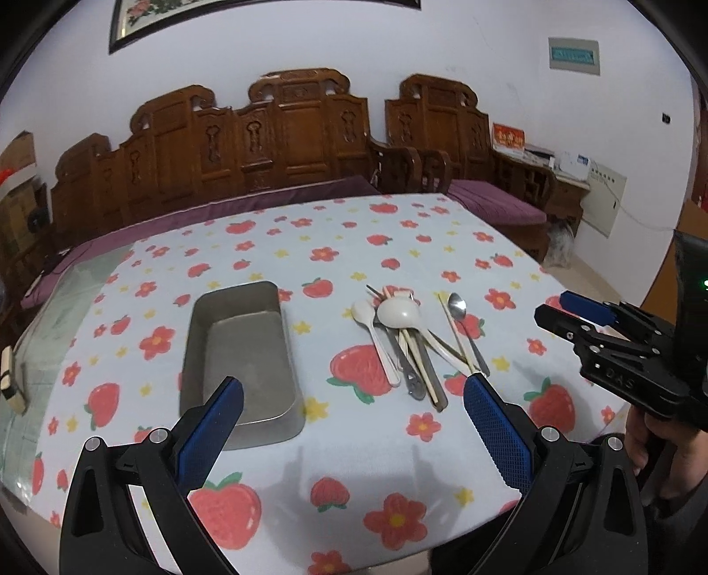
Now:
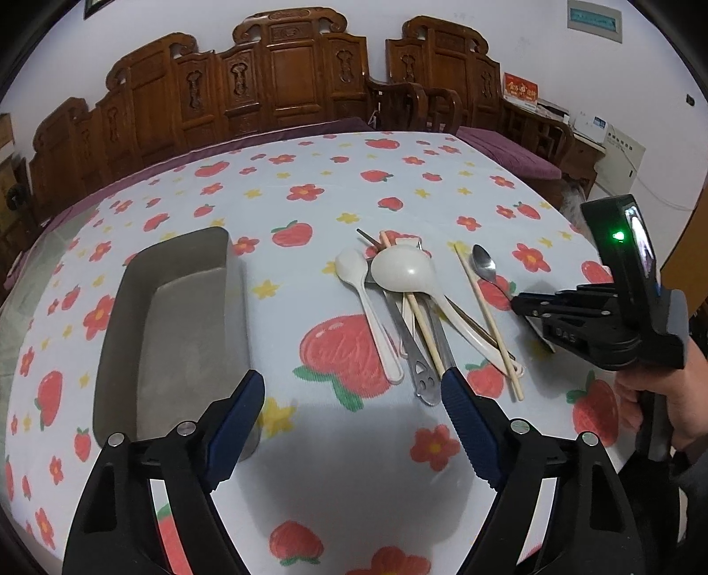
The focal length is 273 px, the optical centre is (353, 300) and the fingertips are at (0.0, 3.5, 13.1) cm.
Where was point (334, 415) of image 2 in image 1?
[355, 407]
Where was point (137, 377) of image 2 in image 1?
[203, 388]
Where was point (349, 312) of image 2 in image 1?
[363, 342]
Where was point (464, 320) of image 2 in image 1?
[442, 345]
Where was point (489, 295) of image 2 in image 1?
[462, 329]
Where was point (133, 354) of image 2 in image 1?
[200, 371]
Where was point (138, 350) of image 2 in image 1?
[202, 368]
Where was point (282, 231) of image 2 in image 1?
[310, 285]
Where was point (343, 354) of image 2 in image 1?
[359, 369]
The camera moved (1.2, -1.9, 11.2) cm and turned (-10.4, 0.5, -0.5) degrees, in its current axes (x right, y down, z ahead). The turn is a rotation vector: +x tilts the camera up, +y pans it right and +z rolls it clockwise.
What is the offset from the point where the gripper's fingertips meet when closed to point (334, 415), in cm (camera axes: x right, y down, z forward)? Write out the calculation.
Match in image 1: (355, 407)
Lens distortion: small
Without the rotation = (355, 407) rotated by (10.4, -0.5, 0.5) degrees = (352, 353)
Shift in y = 353 - 415 = -62 px
Pixels from centre = 353 - 300 = 53 px
Depth = (focal length * move down - pixels from centre * move ahead) / shift = (273 * (-1.9) - 53 * 11.2) / (-62) = (-518.7 - 593.6) / (-62) = -1112.3 / (-62) = 17.9 cm
Right of the camera ~ -1.3 cm
Down from the camera ~ 8.0 cm
Offset = (right, down, depth) - fingertips = (-1.3, 8.0, 17.9) - (0.0, 3.5, 13.1) = (-1.3, 4.5, 4.8) cm
Between the fingers? no
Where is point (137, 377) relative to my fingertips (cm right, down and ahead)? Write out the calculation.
Match in image 1: (203, 388)
Lens distortion: too large to triangulate
Depth by eye ~ 18.4 cm
Right of the camera ~ -19.8 cm
Down from the camera ~ 7.1 cm
Offset = (right, down, depth) - fingertips = (-19.8, 7.1, 18.4) - (0.0, 3.5, 13.1) = (-19.8, 3.6, 5.3) cm
Between the fingers? no
